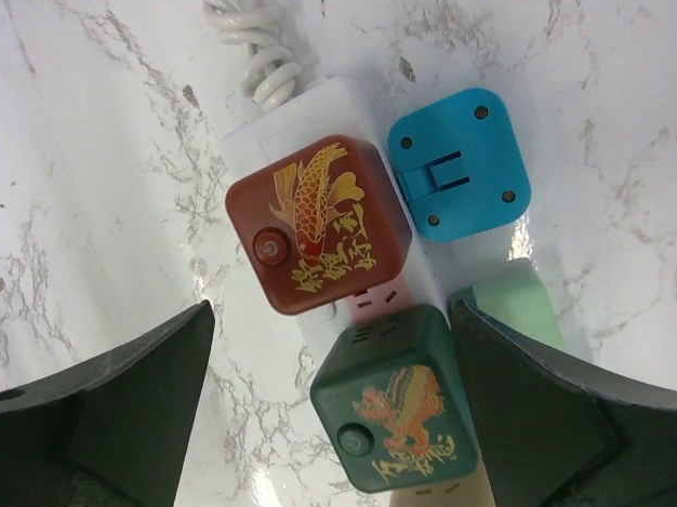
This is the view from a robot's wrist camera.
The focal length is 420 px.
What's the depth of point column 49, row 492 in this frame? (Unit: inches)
2.6
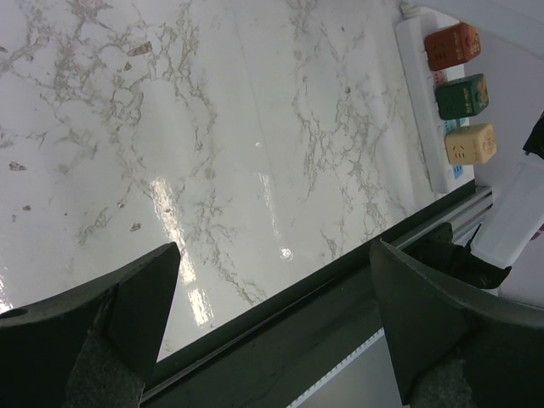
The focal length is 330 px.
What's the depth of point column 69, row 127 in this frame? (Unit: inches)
11.1
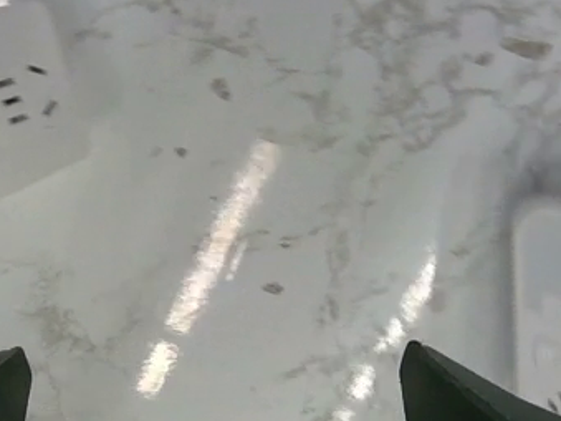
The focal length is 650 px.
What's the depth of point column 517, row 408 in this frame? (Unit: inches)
4.3
